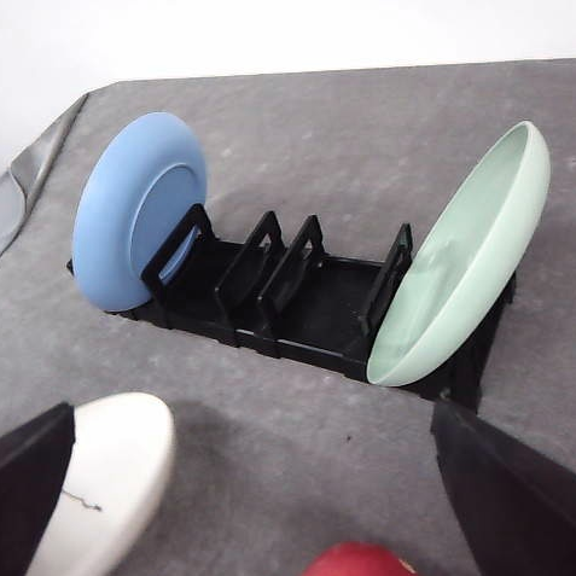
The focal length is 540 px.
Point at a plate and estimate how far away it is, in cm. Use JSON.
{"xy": [476, 214], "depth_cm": 41.5}
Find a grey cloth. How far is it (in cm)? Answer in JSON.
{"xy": [301, 458], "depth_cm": 42.1}
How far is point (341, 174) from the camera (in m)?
0.637
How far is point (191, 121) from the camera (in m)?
0.852
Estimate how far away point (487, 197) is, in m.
0.398
